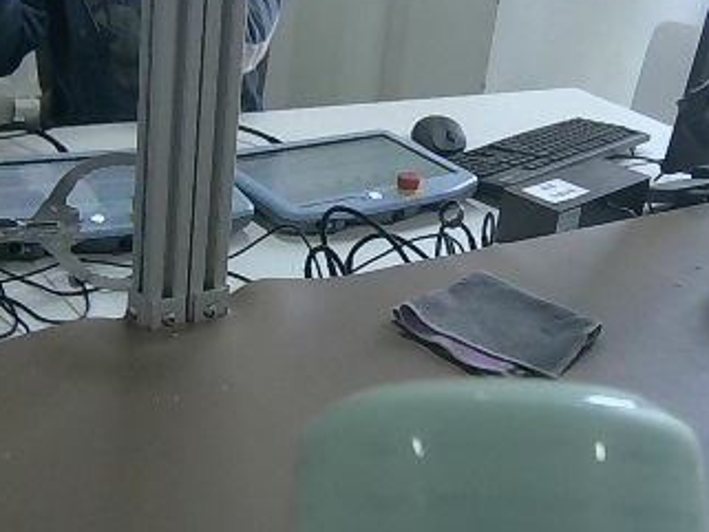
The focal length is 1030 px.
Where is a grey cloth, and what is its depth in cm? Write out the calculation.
Location: (484, 323)
Endpoints: (420, 295), (570, 362)
Size in the image = √((570 - 420)² + (362 - 295)²) = 164 px
Physical size ≈ 12.9 cm
Distance = focal length · physical size / size in the image = 1030 · 12.9 / 164 = 81.0 cm
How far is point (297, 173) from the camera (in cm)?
127.5
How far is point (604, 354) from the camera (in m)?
0.80
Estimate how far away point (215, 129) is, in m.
0.69
